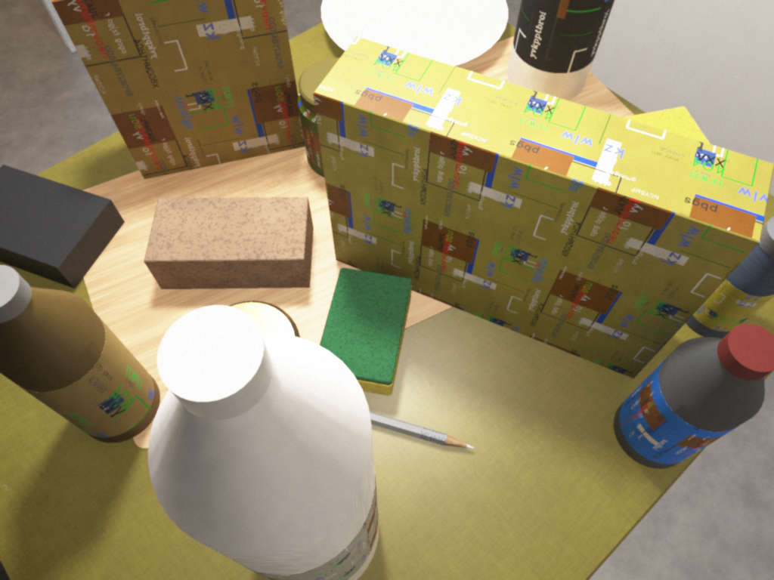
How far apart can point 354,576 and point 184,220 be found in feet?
1.043

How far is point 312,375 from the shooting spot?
0.708 ft

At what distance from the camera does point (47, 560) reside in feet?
1.410

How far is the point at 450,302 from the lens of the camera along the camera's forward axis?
527 millimetres

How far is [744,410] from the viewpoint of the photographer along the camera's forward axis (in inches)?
14.31

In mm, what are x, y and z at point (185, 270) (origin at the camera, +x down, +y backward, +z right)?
(-16, -514, -172)

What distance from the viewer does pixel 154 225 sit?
0.519 metres

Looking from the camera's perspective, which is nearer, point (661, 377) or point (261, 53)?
point (661, 377)

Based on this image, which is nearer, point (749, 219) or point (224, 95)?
point (749, 219)

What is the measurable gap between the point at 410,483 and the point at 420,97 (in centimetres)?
27.9

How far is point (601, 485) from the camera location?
45.6cm

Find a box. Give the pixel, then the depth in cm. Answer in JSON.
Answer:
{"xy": [530, 204], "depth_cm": 38.3}

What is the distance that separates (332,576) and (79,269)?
363mm

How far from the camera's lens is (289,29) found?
6.110 ft

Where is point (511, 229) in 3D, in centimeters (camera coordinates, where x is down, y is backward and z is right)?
(-4.1, -41.1, 8.5)

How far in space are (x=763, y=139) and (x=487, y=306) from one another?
710 millimetres

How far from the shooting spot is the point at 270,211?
527mm

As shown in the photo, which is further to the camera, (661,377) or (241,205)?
(241,205)
